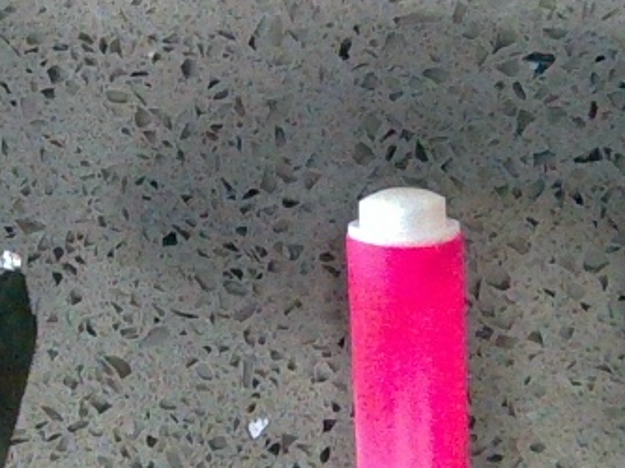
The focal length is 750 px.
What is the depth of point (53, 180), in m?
0.118
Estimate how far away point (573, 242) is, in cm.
10.3
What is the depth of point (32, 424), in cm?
12.1
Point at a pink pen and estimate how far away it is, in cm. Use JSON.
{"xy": [403, 238], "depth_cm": 9.7}
